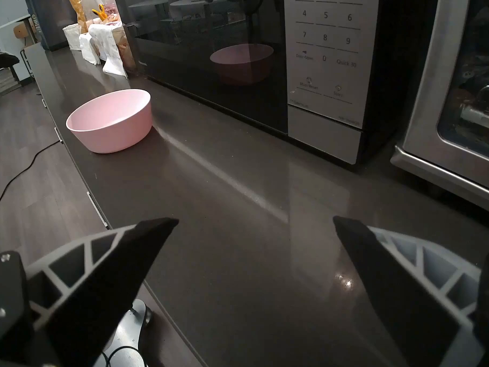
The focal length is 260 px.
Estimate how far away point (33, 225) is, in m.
1.406
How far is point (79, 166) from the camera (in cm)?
32.8
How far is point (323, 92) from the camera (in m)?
0.235
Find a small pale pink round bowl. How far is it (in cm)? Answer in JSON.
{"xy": [127, 122], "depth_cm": 31.9}
